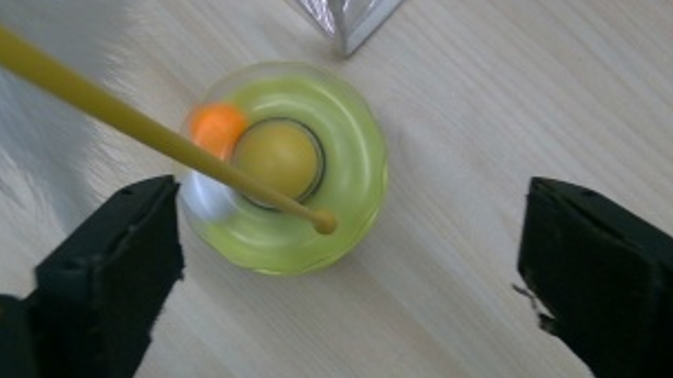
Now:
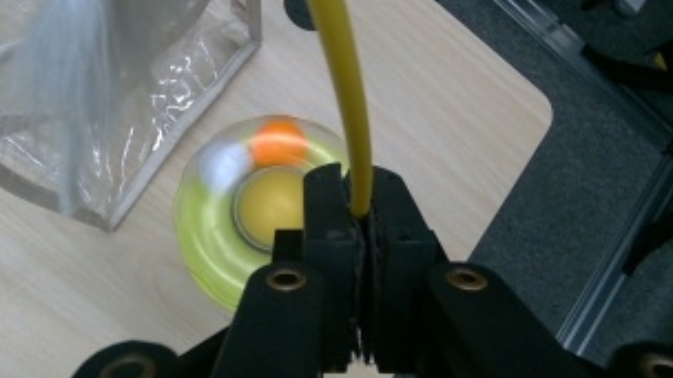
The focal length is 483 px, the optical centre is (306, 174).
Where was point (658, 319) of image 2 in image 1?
out of view
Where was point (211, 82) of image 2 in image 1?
out of view
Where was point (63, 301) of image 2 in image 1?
hidden
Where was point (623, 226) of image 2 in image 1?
out of view
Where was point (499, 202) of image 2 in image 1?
out of view
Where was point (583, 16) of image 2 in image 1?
out of view
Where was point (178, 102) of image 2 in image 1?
out of view
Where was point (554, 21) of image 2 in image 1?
out of view
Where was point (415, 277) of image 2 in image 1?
on the gripper
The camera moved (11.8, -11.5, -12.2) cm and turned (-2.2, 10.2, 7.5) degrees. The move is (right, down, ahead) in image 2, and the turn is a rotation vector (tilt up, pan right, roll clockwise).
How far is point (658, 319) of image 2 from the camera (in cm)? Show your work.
Match in image 1: out of view, so can't triangulate
Depth ≈ 118.9 cm
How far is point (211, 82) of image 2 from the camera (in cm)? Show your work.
Match in image 1: out of view, so can't triangulate
Depth ≈ 39.8 cm
